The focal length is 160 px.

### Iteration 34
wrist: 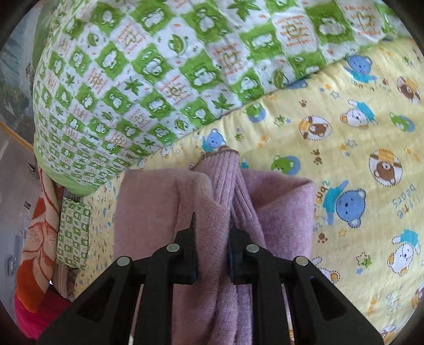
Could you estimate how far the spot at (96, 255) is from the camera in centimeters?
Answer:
The depth is 43.5 cm.
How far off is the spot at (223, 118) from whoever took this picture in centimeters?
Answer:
It's 19.9 cm away.
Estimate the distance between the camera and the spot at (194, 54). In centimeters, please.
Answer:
The spot at (194, 54) sits about 13.6 cm away.
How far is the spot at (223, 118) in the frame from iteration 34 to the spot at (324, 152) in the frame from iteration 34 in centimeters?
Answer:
About 13.1 cm, straight-line.

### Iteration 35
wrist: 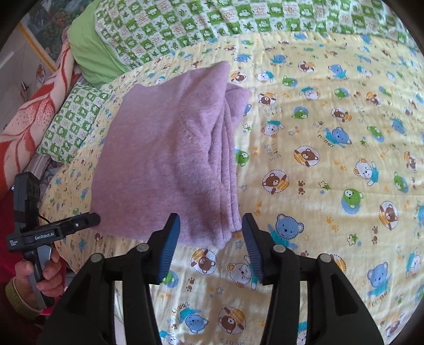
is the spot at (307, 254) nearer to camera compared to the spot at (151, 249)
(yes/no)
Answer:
No.
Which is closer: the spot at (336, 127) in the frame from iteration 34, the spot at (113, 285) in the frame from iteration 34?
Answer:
The nearer one is the spot at (113, 285) in the frame from iteration 34.
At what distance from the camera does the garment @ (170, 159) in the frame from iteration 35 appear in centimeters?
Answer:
The depth is 14.9 cm.
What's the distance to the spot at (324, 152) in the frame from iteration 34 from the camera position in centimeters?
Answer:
Close to 10.7 cm.
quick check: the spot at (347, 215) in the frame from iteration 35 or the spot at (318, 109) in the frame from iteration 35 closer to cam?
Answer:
the spot at (347, 215) in the frame from iteration 35
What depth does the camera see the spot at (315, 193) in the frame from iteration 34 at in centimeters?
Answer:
The camera is 10.3 cm from the spot at (315, 193) in the frame from iteration 34.
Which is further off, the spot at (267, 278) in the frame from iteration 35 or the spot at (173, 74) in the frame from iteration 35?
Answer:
The spot at (173, 74) in the frame from iteration 35 is further away.
